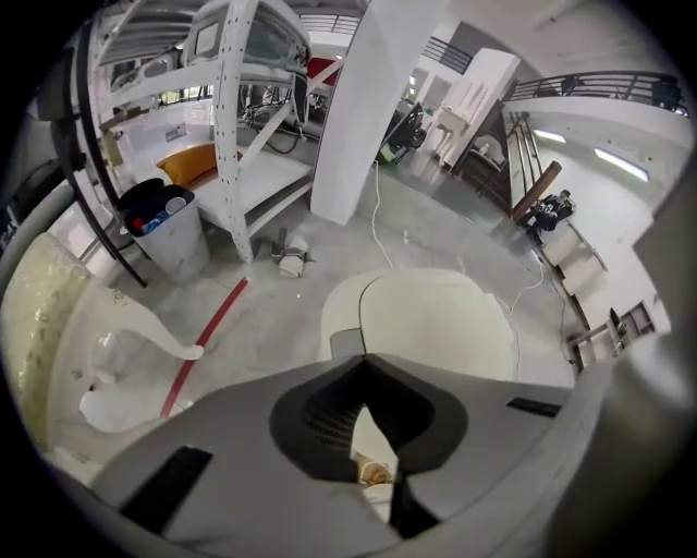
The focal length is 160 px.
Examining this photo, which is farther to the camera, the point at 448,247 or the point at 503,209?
the point at 503,209

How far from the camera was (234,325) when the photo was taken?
41.1 cm

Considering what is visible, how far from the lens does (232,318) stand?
419 millimetres

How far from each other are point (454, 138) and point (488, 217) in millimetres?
1450

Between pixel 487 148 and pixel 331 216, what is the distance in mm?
2114

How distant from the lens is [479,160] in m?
1.45

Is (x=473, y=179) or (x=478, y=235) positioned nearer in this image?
(x=478, y=235)

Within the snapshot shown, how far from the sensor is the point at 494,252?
2.752 ft

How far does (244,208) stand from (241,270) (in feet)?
0.70

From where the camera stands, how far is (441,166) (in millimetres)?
1871

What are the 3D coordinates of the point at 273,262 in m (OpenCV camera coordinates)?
(-0.313, -0.047, 0.574)

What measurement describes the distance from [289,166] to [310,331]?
778mm

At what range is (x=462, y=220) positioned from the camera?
0.78 metres

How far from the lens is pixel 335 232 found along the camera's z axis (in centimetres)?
78.0

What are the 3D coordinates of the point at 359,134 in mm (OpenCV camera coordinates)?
(8, -528, 509)

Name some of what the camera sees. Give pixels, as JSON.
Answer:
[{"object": "lid", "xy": [436, 322]}]

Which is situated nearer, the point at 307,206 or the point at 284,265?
the point at 284,265

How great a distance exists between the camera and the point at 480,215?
1.01 metres
